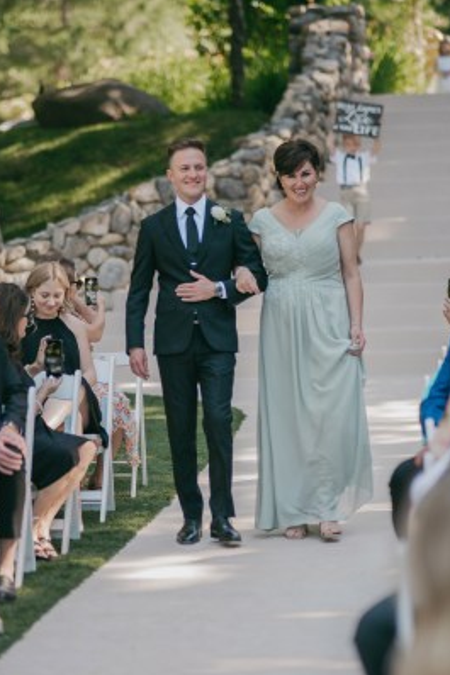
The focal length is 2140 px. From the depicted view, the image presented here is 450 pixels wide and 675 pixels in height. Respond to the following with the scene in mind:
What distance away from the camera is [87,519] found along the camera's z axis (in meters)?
11.8

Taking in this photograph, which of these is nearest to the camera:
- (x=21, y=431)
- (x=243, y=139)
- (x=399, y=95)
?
(x=21, y=431)

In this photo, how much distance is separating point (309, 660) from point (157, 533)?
3170 mm

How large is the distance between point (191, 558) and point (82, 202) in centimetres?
1593

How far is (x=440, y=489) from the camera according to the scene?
3.26 m

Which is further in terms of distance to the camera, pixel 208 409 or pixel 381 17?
pixel 381 17

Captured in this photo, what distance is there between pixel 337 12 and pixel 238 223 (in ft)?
63.3

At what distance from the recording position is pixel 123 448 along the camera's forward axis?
14.9 m

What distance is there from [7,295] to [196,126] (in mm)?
17832

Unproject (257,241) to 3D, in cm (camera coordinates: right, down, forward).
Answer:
(16, -48, 1070)

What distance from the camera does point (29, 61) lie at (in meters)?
45.0

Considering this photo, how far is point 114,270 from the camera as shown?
78.1ft

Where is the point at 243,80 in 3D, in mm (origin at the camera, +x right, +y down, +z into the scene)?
(254, -3500, 29196)

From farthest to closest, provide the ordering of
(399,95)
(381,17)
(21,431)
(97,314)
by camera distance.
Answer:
(381,17) → (399,95) → (97,314) → (21,431)

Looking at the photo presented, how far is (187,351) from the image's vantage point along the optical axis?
1049 cm

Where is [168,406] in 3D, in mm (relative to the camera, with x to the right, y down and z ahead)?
(-279, 342, 10617)

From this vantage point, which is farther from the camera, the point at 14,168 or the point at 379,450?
the point at 14,168

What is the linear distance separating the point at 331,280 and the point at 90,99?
18.9m

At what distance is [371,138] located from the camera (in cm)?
2292

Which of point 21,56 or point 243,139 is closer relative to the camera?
point 243,139

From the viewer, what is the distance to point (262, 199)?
24908 mm

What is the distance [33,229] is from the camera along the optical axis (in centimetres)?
2516

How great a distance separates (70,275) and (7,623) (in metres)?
3.63
